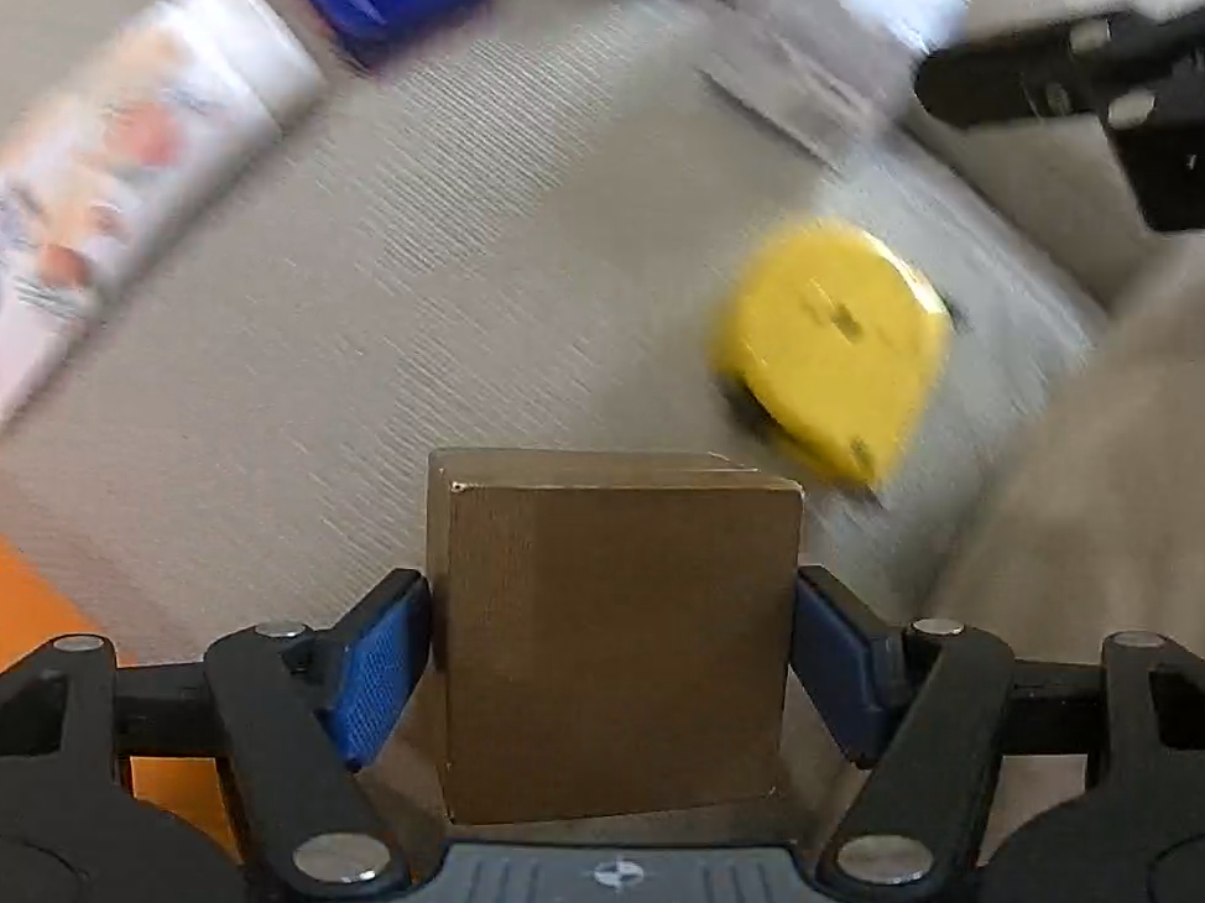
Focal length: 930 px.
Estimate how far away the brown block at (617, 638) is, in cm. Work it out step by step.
Physical span ≈ 5.2 cm
Opposite edges: (434, 638), (788, 638)
Apparent span = 788 − 434 = 354 px
Depth = focal length × physical span ÷ apparent span = 930 × 5.2 ÷ 354 = 13.7 cm
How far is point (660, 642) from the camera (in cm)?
12.9
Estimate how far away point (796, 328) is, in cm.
20.2
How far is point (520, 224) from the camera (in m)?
0.217
